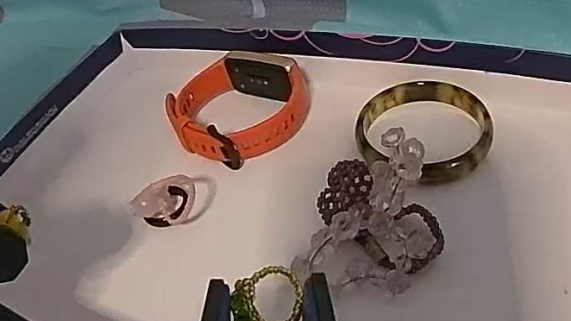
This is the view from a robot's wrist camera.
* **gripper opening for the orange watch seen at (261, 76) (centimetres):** 6.7
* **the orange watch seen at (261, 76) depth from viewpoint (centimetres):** 27.0
